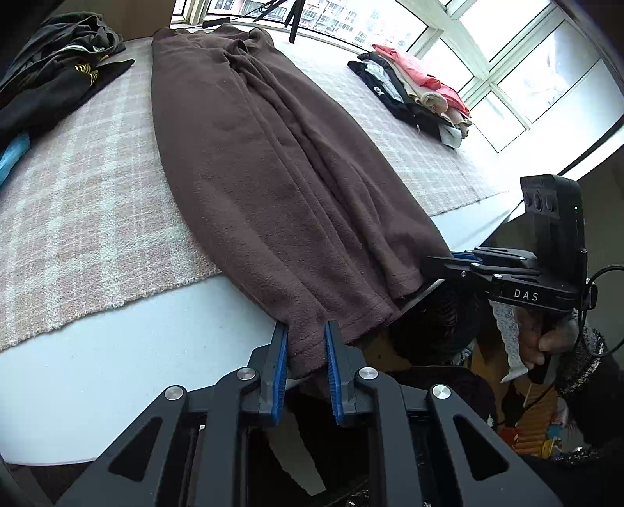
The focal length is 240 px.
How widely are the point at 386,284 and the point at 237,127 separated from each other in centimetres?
16.6

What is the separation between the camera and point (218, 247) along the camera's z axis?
0.13 meters

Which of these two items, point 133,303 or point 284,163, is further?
point 284,163

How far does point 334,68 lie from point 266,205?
1.579ft

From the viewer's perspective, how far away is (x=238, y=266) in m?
0.12

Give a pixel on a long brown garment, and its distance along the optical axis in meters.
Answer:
[273,176], 0.156 meters

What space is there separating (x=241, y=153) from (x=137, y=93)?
177mm

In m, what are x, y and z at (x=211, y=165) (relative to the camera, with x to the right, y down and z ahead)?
(-0.063, -0.065, 0.141)

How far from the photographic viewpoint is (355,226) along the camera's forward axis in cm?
18.2

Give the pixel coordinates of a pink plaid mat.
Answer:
[78,195]

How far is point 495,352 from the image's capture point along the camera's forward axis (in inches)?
30.98

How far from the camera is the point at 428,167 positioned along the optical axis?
34.6cm

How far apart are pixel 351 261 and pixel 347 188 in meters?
0.06

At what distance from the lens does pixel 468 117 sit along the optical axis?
418 millimetres

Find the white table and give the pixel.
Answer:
(117, 351)

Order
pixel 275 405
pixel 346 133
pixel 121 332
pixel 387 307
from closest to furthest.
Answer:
1. pixel 275 405
2. pixel 121 332
3. pixel 387 307
4. pixel 346 133

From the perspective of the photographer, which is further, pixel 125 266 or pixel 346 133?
pixel 346 133

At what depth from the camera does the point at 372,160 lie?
0.22 meters

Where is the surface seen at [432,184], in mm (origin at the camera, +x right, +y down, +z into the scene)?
(195, -124, 324)

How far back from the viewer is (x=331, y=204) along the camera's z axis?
0.589 ft
